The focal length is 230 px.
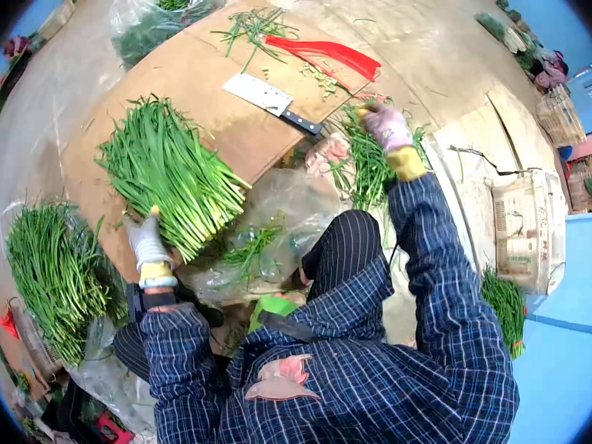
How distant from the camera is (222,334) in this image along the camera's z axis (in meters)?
0.779

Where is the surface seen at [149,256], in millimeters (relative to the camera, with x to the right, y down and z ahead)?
(-241, 55, 313)

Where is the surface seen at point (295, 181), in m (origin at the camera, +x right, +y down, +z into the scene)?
(-0.002, -0.127, 0.707)

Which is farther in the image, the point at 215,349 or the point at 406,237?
the point at 215,349

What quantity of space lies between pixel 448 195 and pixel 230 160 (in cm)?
101.8

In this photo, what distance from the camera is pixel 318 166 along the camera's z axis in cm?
85.5

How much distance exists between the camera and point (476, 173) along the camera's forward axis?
1021 millimetres

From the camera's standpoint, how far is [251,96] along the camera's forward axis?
0.492 m

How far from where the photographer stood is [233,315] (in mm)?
792

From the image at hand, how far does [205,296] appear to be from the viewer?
0.760 meters

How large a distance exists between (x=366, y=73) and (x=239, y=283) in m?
0.758

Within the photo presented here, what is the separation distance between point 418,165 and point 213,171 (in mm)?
390

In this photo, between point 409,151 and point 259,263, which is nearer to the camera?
point 409,151

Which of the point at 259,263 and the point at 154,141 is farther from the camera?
the point at 259,263

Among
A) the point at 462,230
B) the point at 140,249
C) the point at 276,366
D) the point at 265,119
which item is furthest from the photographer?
the point at 462,230

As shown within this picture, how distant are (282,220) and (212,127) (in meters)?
0.375

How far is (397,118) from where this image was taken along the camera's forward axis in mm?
338

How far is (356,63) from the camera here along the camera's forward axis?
0.537m

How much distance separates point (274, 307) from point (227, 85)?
61.7 centimetres

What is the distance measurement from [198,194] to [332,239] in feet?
0.896

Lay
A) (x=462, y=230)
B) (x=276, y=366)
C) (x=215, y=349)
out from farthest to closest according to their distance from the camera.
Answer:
(x=462, y=230) > (x=215, y=349) > (x=276, y=366)

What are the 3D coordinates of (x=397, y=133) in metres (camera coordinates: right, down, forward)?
(0.168, -0.147, 0.330)

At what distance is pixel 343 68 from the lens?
1.740ft
